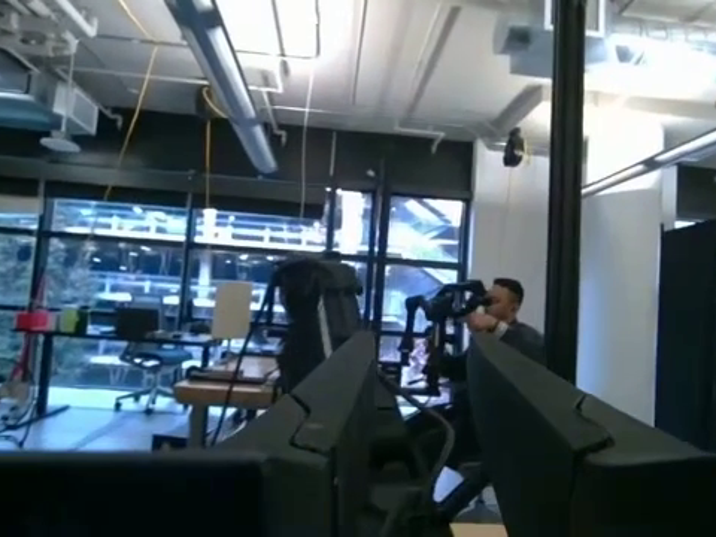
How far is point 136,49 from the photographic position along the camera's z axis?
3.913 meters

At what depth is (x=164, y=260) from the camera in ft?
14.655

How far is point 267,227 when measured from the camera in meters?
4.598

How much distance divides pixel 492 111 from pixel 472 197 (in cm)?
78.8

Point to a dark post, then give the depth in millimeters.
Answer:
[566,224], 655 millimeters

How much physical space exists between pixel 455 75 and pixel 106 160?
10.776 ft

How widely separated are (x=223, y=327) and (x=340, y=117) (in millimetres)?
3071

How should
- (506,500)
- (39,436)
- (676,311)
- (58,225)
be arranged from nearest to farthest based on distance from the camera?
(506,500), (676,311), (39,436), (58,225)

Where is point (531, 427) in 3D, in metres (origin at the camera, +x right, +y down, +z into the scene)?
(0.026, 0.024, 0.071)

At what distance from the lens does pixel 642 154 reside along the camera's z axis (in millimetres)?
3543

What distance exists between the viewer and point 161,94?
4549 millimetres

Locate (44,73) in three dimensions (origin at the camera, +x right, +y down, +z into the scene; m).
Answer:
(-2.599, -1.614, 4.108)

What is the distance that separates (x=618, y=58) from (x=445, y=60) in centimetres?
134.7

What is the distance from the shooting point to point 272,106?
4646 mm

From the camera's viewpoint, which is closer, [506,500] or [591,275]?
[506,500]

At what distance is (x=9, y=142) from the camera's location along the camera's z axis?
4.546 metres

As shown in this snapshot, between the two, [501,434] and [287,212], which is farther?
[287,212]

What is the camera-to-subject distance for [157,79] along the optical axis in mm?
4291

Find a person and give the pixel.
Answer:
[506, 322]
